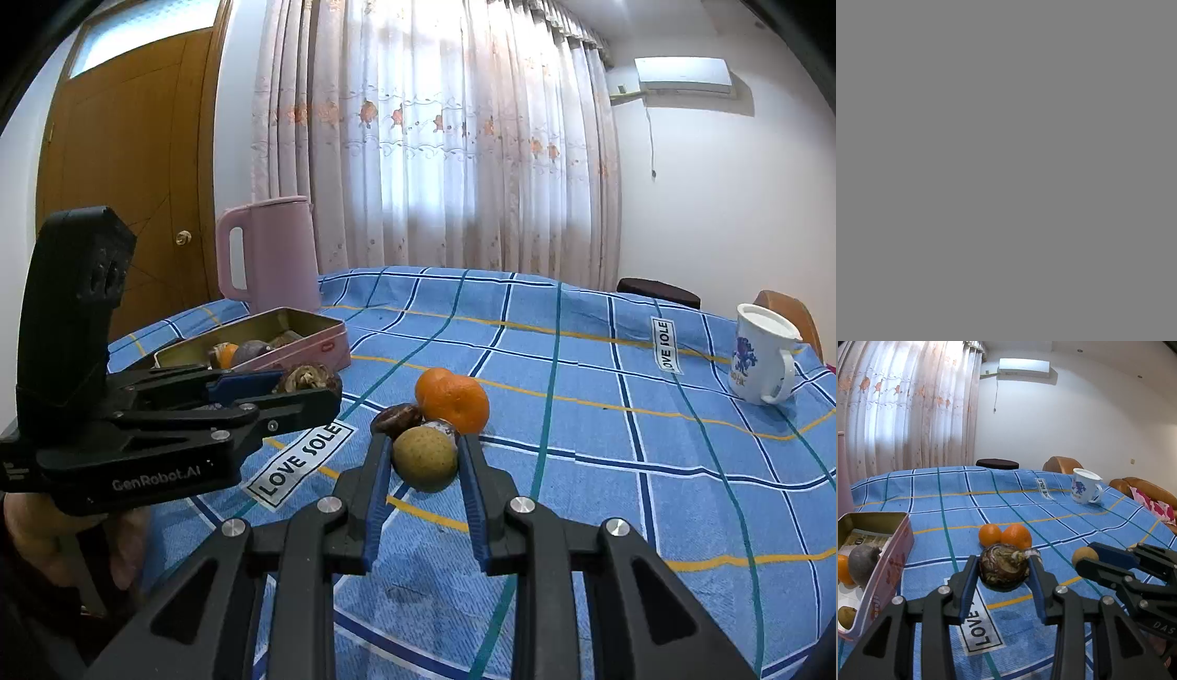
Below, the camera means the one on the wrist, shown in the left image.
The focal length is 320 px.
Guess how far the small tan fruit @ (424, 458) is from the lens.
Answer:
4.4 inches
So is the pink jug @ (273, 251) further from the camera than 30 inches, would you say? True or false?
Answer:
false
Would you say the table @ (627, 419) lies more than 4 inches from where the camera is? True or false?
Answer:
true
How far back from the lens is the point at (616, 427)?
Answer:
8.7 inches
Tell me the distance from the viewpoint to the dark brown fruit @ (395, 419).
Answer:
8.2 inches
